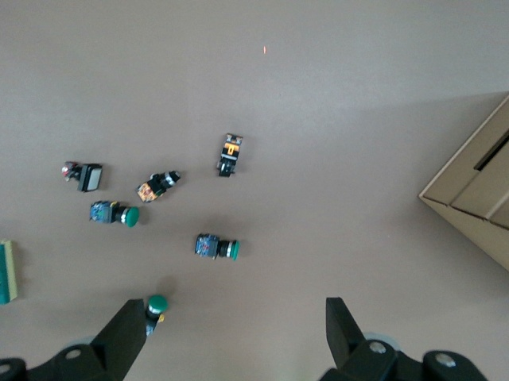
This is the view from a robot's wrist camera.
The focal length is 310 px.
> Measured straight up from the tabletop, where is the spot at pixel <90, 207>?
Its height is 1.0 in.
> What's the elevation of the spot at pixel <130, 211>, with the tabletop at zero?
Its height is 1.0 in.
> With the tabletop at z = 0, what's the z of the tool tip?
I'd estimate 16.2 in.
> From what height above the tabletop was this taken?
The camera is at 22.1 in.
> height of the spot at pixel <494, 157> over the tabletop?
Its height is 3.7 in.
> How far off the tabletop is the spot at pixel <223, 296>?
It's 0.0 in up.
